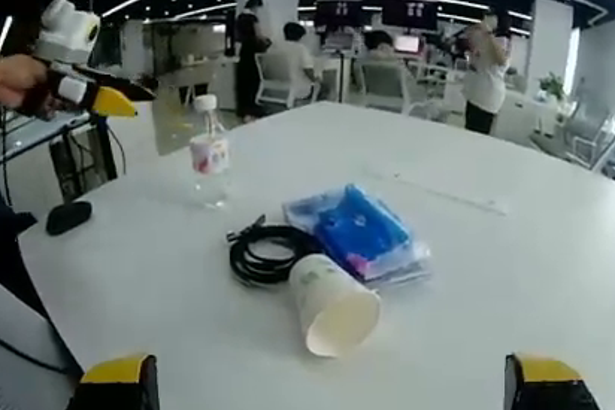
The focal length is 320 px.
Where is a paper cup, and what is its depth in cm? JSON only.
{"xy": [333, 306], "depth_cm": 25.0}
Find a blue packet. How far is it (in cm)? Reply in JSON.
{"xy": [363, 230], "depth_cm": 39.0}
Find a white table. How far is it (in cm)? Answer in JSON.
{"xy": [596, 306], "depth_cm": 30.8}
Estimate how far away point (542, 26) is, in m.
3.592
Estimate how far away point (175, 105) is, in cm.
456.1
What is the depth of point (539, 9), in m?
3.477
